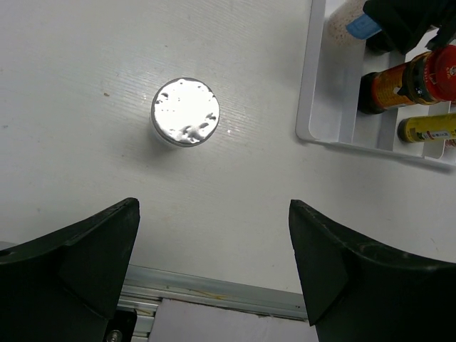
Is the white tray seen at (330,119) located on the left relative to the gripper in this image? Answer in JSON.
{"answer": false}
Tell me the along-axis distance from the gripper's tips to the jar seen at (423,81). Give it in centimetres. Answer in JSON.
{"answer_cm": 21.6}
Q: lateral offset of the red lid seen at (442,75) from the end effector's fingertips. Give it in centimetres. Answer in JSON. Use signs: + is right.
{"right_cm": 25.5}
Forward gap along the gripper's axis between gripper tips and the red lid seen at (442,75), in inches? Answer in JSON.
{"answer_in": 8.1}
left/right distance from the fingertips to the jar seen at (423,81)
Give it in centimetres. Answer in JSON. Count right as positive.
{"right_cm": 24.5}
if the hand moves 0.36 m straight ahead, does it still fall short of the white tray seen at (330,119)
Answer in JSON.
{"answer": false}
